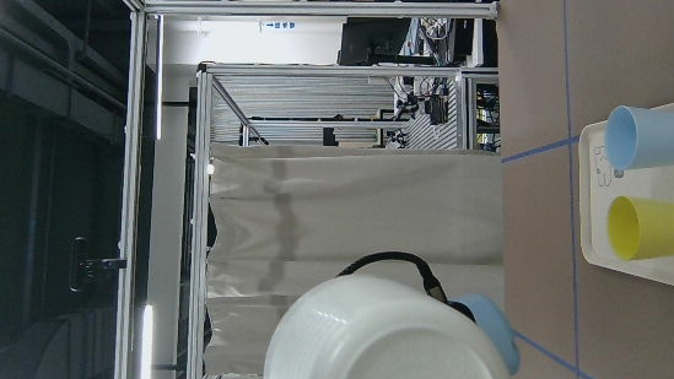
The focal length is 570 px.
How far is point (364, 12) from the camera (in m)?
1.43
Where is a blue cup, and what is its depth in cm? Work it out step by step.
Pixel: (646, 137)
Endpoints: (651, 111), (651, 167)
Size in pixels = 167 - 111 = 56 px
Physical size ≈ 6.5 cm
Depth = focal length × physical size / size in pixels = 570 × 6.5 / 56 = 66.2 cm
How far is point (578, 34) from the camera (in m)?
0.98
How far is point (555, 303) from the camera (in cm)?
106.8
